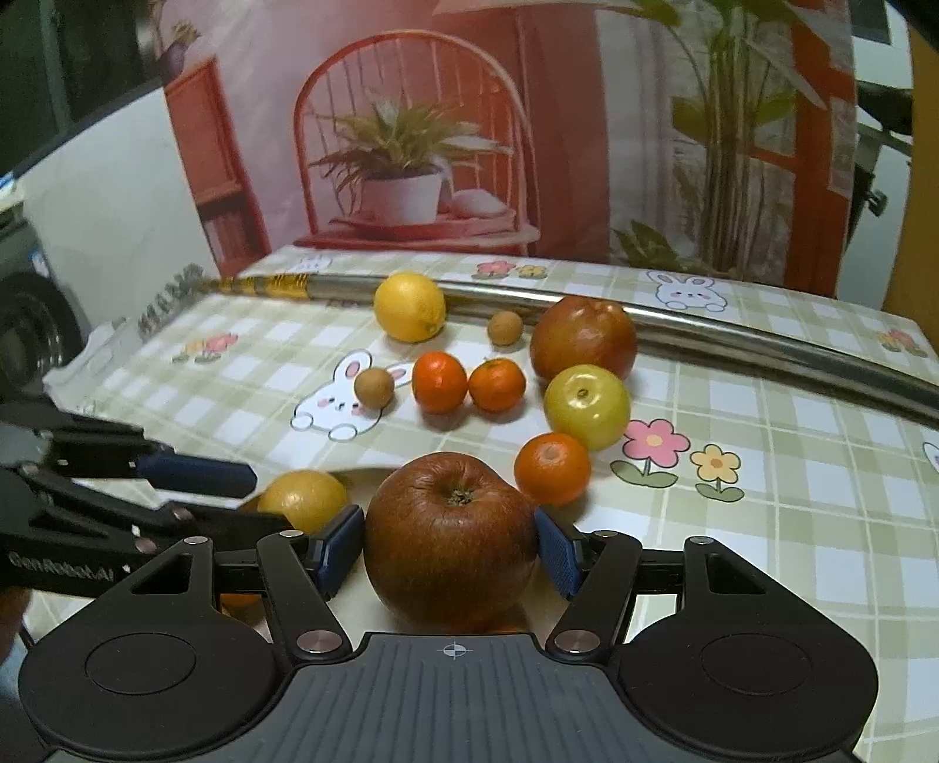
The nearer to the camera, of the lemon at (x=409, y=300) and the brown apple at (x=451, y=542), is the brown apple.
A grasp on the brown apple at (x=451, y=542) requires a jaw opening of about 5.5cm.
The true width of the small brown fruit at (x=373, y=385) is 2.7cm.
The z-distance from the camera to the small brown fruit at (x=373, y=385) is 28.2cm.
